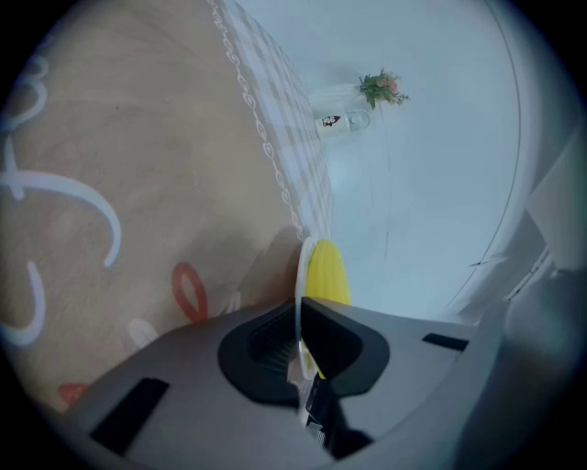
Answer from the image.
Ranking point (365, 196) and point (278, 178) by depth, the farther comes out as point (365, 196).
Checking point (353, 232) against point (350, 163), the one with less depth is point (350, 163).
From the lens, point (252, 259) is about 8.2cm away.
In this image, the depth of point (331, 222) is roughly 43.5cm.
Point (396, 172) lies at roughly 57.2cm from the camera.
